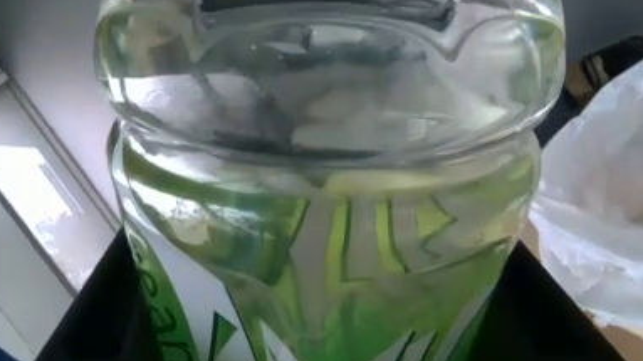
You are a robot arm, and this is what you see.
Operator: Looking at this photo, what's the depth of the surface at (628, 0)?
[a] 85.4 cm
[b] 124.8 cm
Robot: a
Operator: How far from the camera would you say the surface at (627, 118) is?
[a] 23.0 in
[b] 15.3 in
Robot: a
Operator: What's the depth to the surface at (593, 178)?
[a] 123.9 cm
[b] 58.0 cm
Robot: b
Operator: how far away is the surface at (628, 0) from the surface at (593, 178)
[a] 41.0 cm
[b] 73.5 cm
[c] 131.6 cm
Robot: a
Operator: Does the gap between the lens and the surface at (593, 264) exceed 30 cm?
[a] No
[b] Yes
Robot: b
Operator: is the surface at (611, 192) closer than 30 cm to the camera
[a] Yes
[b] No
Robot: b
